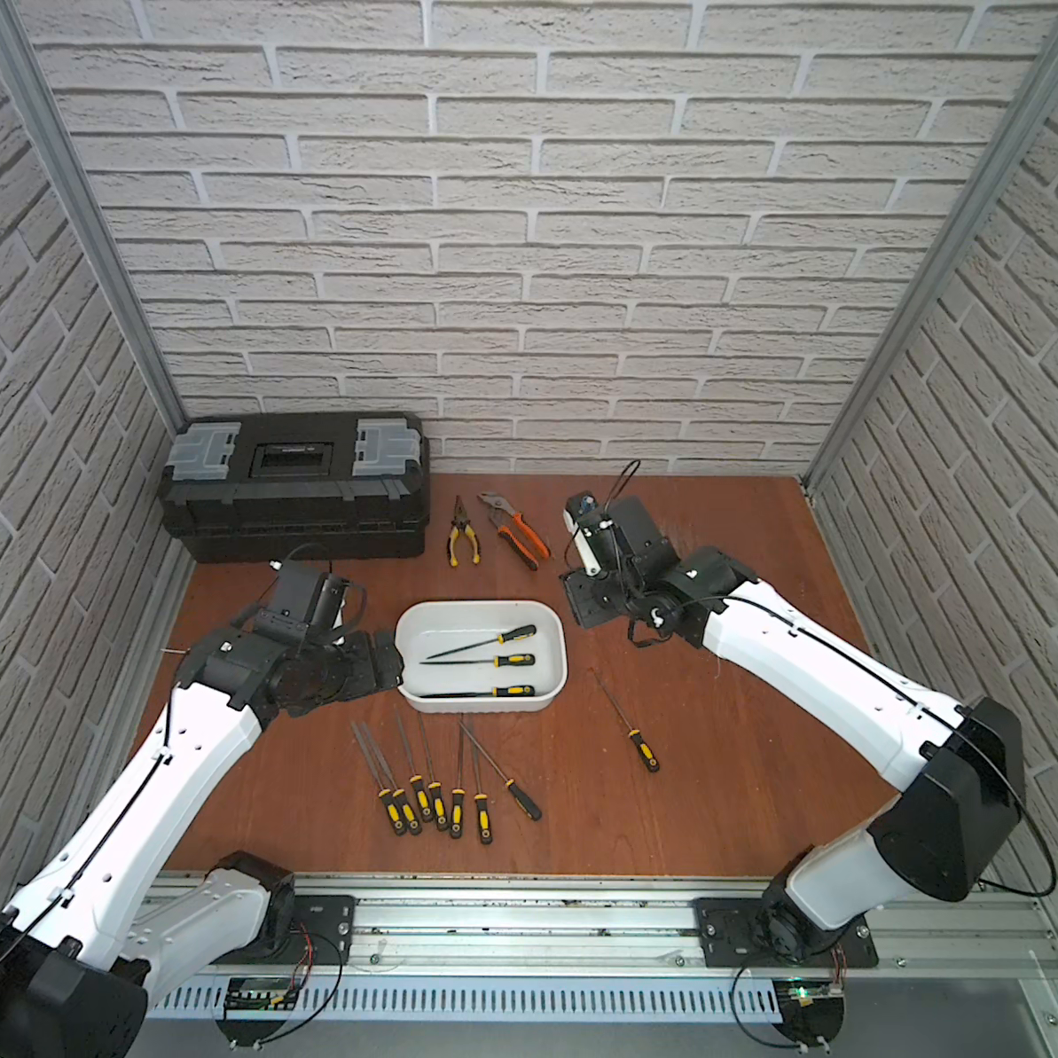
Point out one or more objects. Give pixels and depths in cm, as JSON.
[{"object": "black handled round file", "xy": [530, 808], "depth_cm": 83.9}, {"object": "flat file", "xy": [388, 799], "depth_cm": 85.0}, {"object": "yellow handled pliers", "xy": [459, 523], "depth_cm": 114.4}, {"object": "orange handled pliers", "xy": [513, 527], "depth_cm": 114.5}, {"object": "black plastic toolbox", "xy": [354, 483], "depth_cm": 97.9}, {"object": "aluminium mounting rail", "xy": [405, 930], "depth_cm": 76.8}]
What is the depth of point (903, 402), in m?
1.02
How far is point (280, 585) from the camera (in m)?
0.59
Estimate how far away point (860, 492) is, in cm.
113.9
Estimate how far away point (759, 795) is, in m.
0.86
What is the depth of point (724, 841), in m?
0.83
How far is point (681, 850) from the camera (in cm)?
82.1
